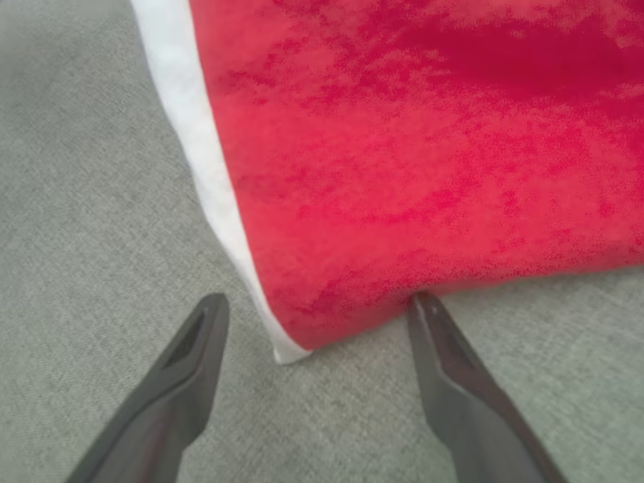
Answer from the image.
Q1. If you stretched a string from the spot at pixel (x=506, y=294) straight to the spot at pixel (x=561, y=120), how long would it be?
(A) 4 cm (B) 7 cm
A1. (A) 4 cm

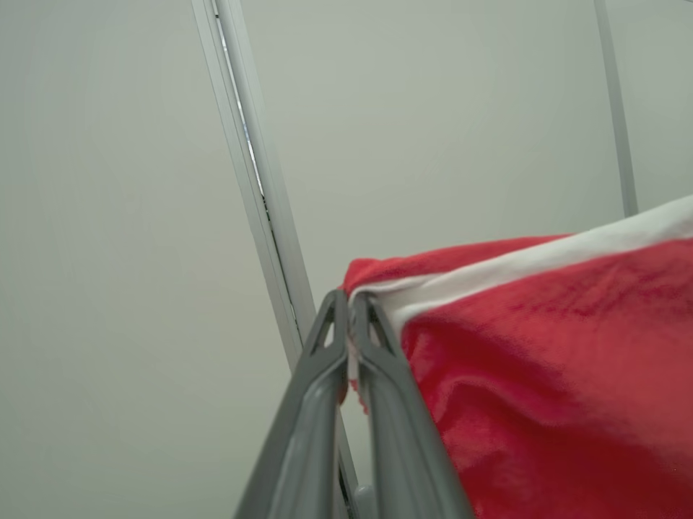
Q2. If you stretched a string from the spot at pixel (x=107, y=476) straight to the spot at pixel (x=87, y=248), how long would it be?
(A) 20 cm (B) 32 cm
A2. (B) 32 cm

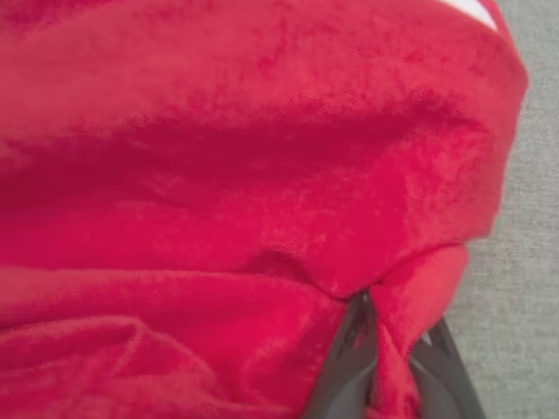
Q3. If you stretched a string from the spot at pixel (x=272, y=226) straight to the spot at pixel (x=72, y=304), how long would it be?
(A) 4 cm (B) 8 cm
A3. (A) 4 cm

